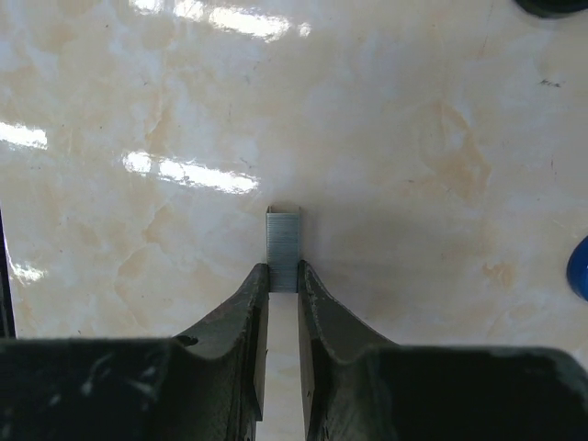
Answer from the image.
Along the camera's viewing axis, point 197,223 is 15 cm out.
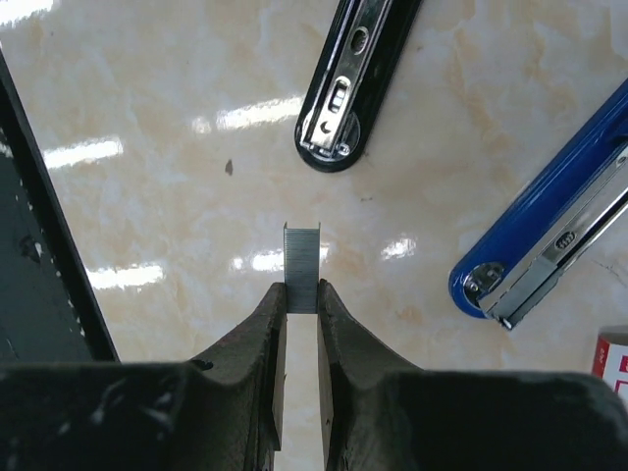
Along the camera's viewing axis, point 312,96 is 18 cm out.
